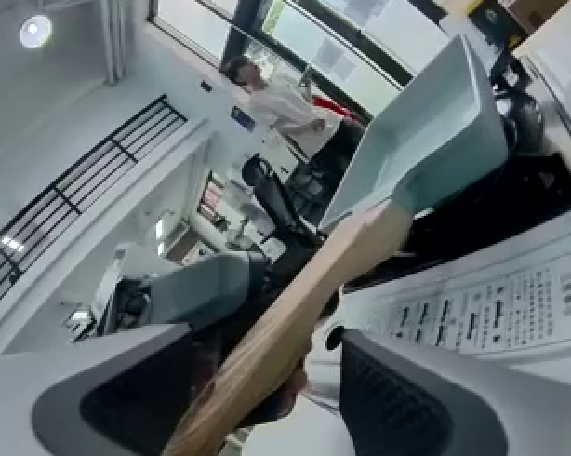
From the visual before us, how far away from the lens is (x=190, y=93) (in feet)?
14.702

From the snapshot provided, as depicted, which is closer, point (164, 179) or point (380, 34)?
point (380, 34)

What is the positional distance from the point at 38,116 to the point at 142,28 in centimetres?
253.8

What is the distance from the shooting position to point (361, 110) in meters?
3.545

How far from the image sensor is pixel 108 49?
3789mm

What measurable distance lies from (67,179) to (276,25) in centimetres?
405.3

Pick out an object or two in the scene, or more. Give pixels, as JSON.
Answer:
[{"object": "handle", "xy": [279, 317]}]

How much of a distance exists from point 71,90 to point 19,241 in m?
2.978

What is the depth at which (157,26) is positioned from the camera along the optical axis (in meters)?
3.825

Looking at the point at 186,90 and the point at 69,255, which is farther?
the point at 186,90

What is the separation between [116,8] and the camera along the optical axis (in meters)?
3.193

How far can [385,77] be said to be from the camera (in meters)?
3.030

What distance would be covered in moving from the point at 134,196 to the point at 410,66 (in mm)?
4378

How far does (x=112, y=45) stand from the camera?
149.42 inches

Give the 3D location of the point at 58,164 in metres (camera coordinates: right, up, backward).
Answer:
(-3.970, 1.017, -3.960)

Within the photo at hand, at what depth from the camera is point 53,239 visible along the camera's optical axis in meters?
3.584

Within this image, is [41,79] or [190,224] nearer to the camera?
[41,79]

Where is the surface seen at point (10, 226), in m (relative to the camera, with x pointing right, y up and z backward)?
(-4.238, -0.102, -3.244)
